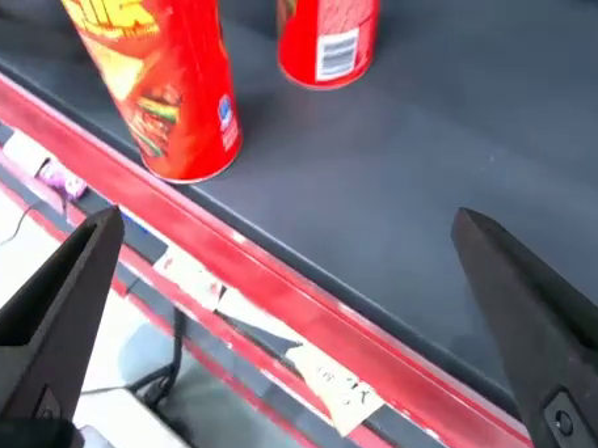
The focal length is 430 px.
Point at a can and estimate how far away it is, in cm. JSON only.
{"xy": [151, 38], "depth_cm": 16.5}
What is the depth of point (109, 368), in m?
1.121
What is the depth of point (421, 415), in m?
0.209
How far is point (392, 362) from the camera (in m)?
0.207
